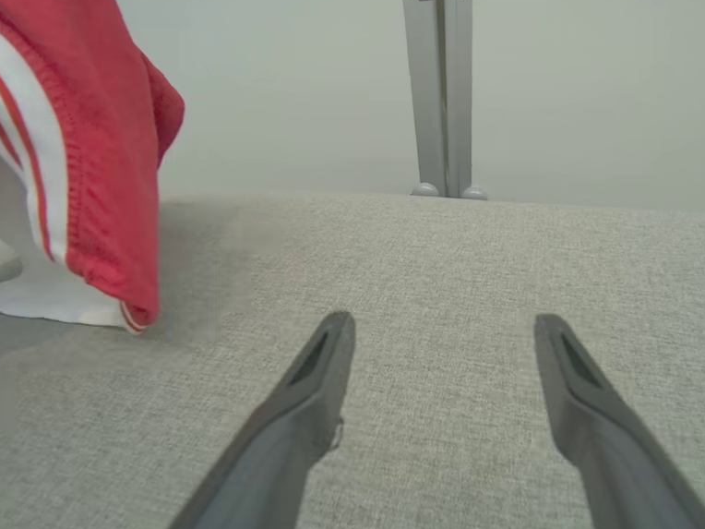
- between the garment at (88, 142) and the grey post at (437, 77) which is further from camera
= grey post
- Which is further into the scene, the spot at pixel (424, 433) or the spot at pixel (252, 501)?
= spot at pixel (424, 433)
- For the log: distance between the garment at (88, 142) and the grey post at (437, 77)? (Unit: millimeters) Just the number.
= 454
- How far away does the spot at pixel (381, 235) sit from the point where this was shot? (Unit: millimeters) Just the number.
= 293
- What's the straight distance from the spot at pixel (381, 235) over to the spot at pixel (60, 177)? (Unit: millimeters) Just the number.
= 163
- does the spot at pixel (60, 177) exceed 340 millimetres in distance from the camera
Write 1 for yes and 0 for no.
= 0
